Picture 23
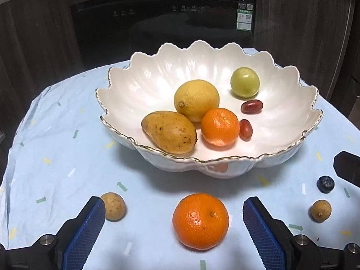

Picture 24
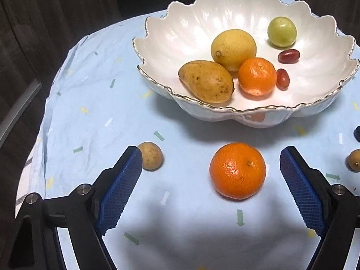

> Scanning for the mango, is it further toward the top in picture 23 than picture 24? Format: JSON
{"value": "no"}
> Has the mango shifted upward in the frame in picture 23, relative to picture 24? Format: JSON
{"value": "no"}
